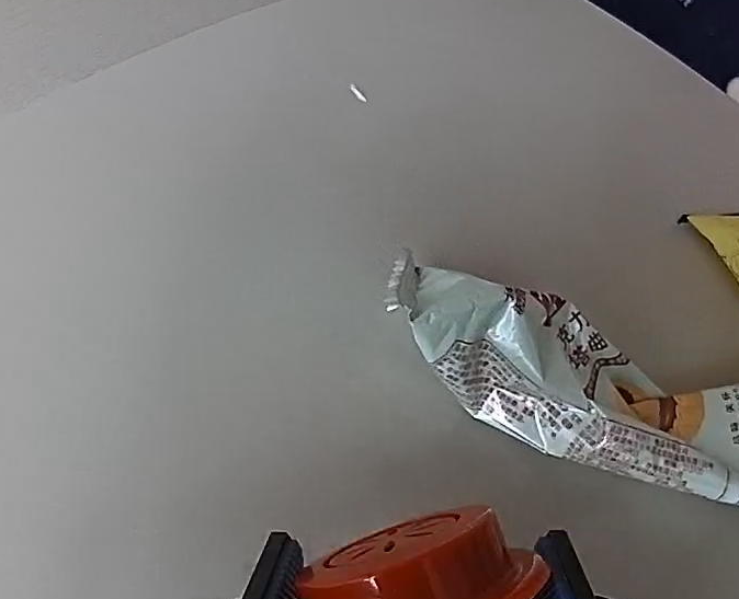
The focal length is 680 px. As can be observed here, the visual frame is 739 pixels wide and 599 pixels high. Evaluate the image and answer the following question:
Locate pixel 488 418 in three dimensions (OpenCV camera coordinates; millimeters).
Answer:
(30, 30, 166)

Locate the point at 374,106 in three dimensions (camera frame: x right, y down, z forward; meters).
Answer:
(0.001, -0.072, 0.244)

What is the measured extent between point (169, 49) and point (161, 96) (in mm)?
33

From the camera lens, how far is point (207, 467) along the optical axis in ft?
0.49

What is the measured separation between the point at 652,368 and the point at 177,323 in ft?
0.46

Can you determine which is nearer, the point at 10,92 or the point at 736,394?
the point at 736,394

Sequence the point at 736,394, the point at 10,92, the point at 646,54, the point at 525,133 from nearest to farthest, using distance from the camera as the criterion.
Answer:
the point at 736,394 < the point at 10,92 < the point at 525,133 < the point at 646,54

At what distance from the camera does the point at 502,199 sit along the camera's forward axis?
226 mm

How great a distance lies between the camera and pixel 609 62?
310 mm

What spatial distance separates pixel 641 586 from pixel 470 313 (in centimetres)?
8.3

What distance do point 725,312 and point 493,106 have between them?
119 mm

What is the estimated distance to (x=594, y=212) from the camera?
233mm

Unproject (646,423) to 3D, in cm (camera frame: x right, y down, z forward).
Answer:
(7.4, 3.2, 16.9)

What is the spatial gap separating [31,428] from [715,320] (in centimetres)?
21.4

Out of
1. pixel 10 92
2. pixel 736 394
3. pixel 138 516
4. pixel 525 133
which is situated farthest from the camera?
pixel 525 133

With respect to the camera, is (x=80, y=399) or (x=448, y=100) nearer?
(x=80, y=399)

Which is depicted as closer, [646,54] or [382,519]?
[382,519]

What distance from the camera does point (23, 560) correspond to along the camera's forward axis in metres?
0.13

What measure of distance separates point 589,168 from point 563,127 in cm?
2.4

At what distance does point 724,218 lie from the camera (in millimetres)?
230

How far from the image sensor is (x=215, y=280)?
0.600 ft

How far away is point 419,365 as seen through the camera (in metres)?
0.18

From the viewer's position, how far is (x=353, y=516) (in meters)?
0.15
